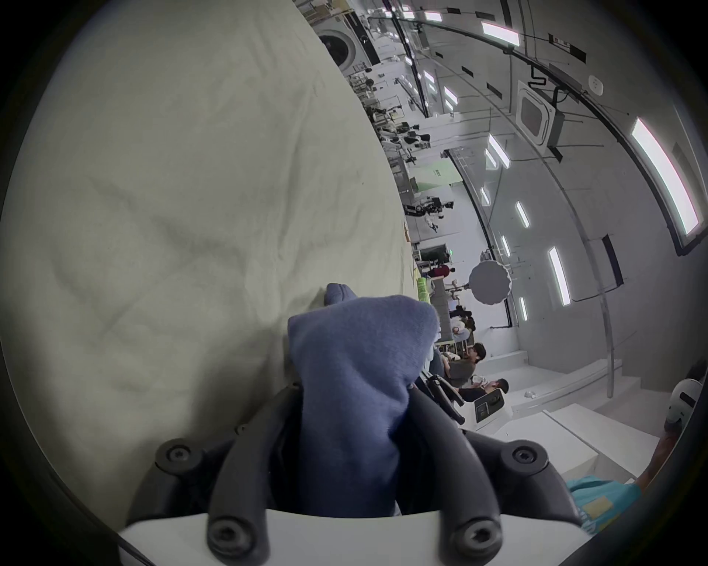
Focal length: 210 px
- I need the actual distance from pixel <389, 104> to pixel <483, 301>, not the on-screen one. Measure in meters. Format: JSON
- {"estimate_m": 7.52}
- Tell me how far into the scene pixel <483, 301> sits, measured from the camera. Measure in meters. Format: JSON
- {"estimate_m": 3.42}
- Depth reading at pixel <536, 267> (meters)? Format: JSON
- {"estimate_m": 6.46}
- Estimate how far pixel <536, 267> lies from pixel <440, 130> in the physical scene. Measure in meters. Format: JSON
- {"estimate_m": 6.49}
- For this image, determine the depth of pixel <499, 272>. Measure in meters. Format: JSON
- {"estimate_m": 3.22}
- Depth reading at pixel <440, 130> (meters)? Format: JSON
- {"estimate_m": 5.39}
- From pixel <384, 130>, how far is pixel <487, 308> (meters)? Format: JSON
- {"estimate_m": 8.57}
